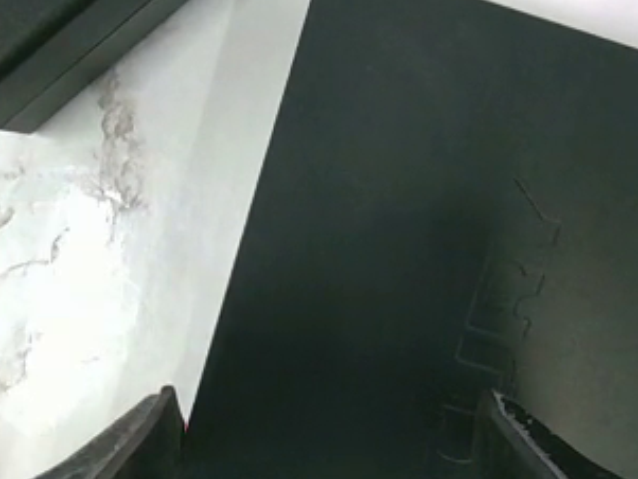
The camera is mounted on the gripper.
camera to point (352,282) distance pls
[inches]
5.9 in
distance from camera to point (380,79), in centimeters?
14.9 cm
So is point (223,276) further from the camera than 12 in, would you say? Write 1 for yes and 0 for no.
0
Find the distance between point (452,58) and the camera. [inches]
5.9 in
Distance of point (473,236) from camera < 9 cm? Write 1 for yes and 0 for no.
0
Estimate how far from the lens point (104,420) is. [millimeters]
175 mm
